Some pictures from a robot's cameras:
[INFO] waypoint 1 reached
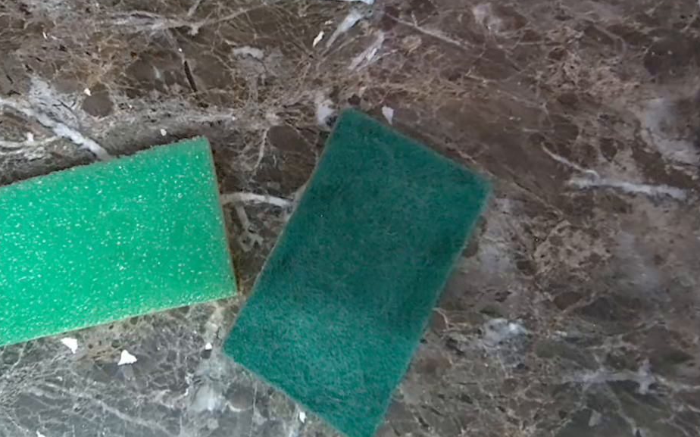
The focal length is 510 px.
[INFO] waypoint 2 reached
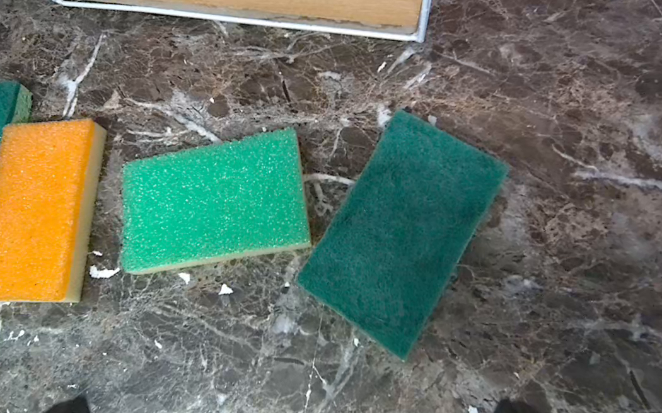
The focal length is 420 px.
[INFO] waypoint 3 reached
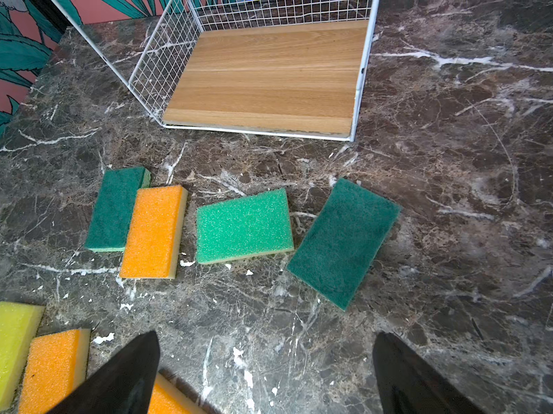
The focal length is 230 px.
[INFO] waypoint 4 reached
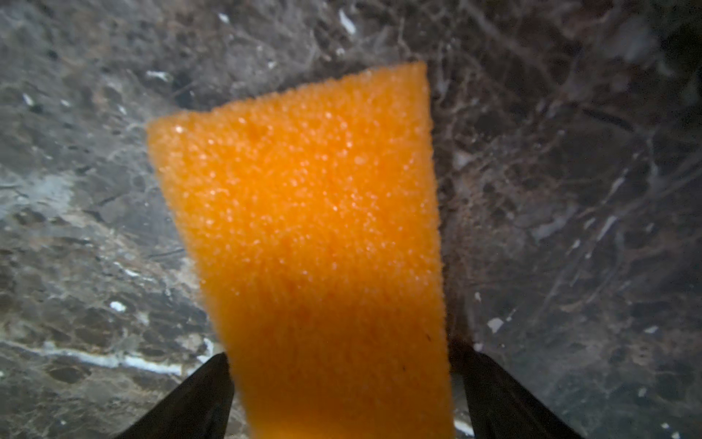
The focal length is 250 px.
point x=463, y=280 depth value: 0.088 m
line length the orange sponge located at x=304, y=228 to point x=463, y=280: 0.059 m
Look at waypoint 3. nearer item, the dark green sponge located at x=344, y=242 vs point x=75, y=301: The dark green sponge located at x=344, y=242
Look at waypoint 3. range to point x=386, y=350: 0.085 m
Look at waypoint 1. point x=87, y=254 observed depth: 0.210 m
